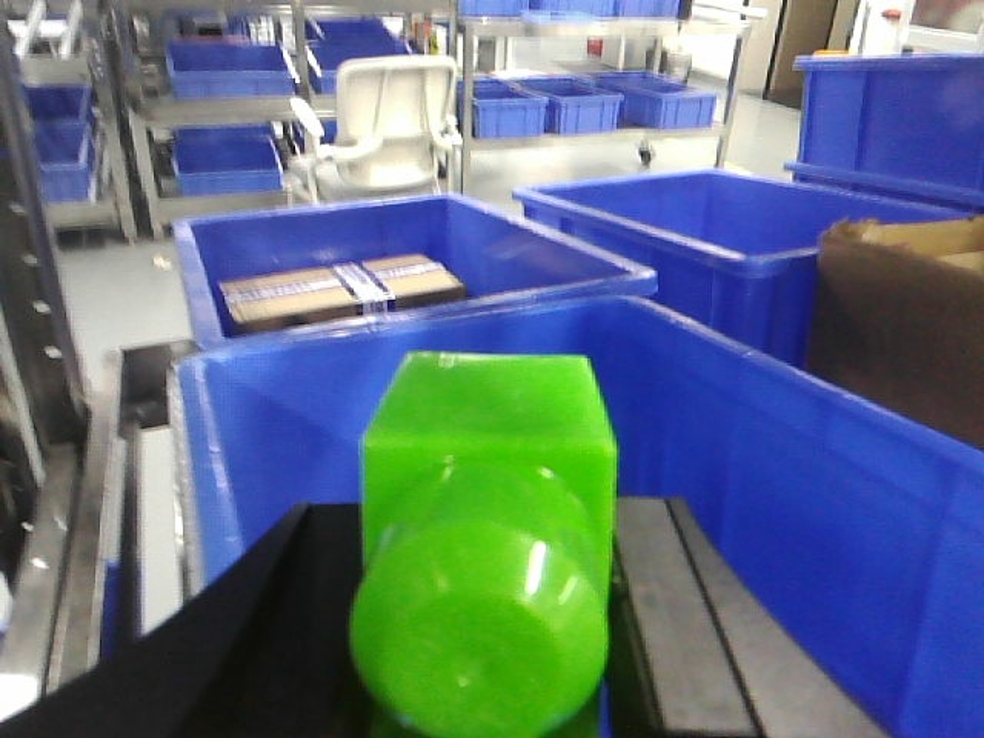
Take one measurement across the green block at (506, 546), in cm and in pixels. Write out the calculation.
Real span ≈ 2.9 cm
Edge pixels: (364, 538), (612, 553)
Span in pixels = √((612 − 364)² + (553 − 538)²) = 248 px
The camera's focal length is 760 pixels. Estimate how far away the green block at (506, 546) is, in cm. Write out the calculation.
Depth = focal length × real span / span in pixels = 760 × 2.9 / 248 = 8.9 cm
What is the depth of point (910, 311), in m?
0.579
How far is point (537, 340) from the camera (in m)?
0.557
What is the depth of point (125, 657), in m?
0.074
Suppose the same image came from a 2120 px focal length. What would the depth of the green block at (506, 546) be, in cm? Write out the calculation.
Depth = focal length × real span / span in pixels = 2120 × 2.9 / 248 = 24.8 cm
